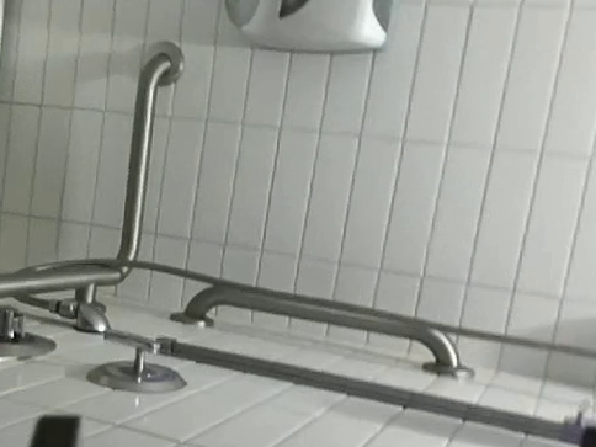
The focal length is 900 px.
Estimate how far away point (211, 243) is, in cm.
159.1
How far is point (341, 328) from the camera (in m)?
1.42
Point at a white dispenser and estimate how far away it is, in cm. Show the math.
Pixel: (308, 0)
Opposite edges: (225, 1), (392, 1)
Apparent size = 392 − 225 = 167 px
True size ≈ 26.6 cm
Depth = focal length × true size ÷ apparent size = 900 × 26.6 ÷ 167 = 143.4 cm
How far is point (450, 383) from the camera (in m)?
1.27
